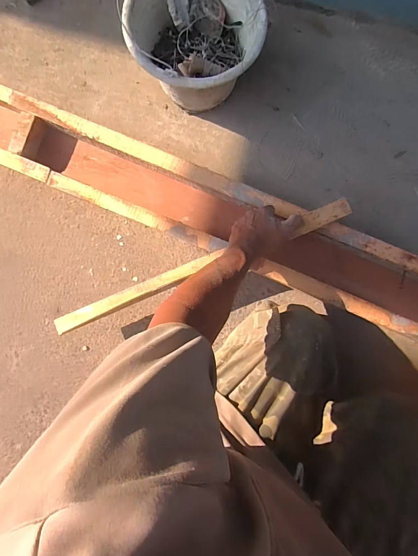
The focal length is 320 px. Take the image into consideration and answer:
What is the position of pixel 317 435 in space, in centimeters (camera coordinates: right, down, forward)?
(17.9, 26.1, 54.1)

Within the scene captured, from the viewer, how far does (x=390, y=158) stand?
715mm

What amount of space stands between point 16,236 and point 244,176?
0.55 metres

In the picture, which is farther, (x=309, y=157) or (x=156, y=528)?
(x=309, y=157)

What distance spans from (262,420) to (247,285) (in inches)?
11.80

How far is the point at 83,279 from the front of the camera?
71.8cm

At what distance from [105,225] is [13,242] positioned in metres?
0.22

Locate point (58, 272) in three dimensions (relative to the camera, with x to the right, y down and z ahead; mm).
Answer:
(-348, -13, 715)

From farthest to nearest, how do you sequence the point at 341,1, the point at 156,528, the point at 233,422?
the point at 341,1 > the point at 233,422 > the point at 156,528

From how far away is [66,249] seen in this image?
0.71 metres

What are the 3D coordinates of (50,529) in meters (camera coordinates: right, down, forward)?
(-0.054, 0.085, 0.108)

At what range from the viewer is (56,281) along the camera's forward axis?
2.347 feet

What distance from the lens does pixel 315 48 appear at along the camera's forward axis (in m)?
0.71

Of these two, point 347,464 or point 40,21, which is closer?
point 347,464

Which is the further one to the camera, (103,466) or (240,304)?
(240,304)

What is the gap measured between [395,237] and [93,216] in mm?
684

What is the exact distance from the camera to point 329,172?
28.21 inches

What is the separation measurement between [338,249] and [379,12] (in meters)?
0.52

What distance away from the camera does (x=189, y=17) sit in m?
0.58

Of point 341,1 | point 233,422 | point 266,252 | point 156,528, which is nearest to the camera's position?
point 156,528

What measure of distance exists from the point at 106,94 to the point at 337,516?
0.91 metres

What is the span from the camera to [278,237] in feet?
1.81

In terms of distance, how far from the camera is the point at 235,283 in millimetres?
444
